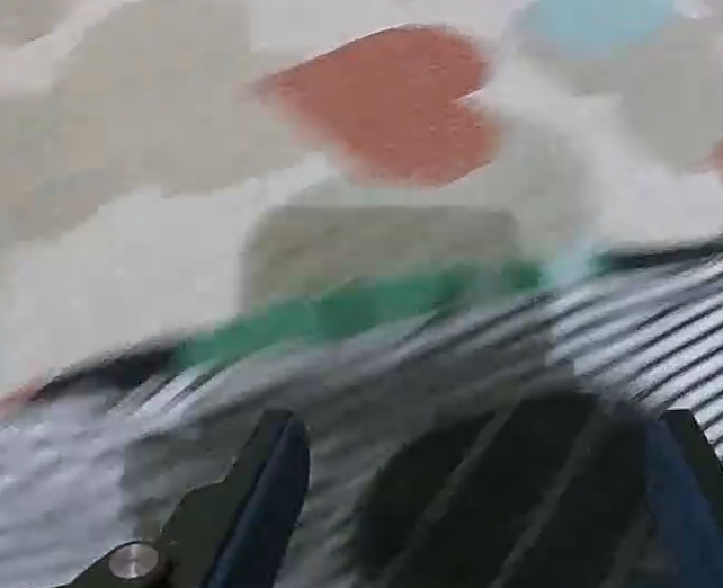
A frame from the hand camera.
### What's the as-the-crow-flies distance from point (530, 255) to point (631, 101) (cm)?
10 cm.

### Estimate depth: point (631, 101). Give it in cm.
28 cm.

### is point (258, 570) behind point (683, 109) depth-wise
No.

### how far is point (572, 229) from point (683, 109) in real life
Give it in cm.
10 cm.

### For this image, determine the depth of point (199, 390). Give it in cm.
19 cm.

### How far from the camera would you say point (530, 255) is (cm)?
24 cm.

